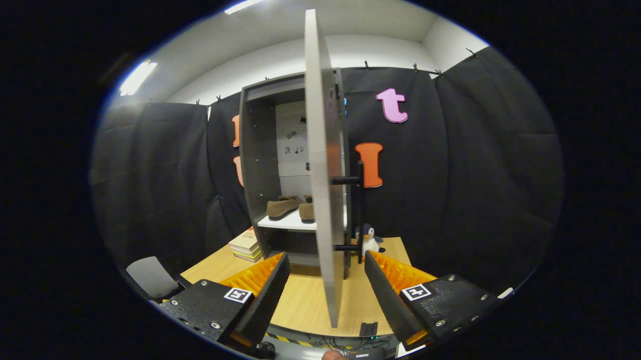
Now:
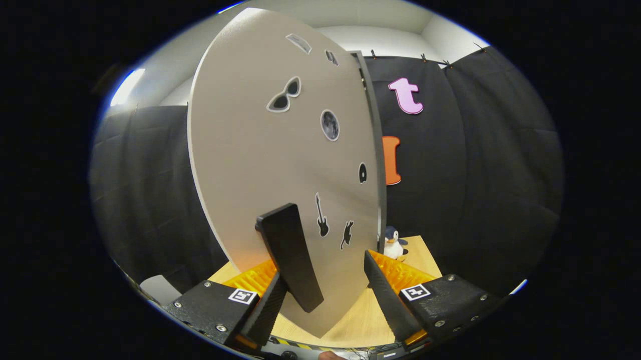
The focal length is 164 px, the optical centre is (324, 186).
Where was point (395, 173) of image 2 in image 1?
[377, 177]
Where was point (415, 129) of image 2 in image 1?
[399, 136]
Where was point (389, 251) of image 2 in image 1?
[366, 246]
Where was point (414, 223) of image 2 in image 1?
[394, 225]
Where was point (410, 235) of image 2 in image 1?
[389, 236]
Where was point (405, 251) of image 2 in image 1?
[382, 249]
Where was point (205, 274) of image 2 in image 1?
[196, 259]
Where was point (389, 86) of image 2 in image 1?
[377, 96]
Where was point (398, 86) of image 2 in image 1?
[385, 96]
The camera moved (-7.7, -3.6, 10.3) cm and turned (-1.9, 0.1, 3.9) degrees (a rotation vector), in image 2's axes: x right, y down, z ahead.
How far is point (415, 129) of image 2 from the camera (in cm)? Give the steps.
Same point in image 1: (399, 136)
Lens distortion: too large to triangulate
Estimated depth ≈ 68.0 cm
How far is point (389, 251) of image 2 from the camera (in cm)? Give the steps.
Same point in image 1: (366, 246)
Lens distortion: too large to triangulate
Estimated depth ≈ 62.8 cm
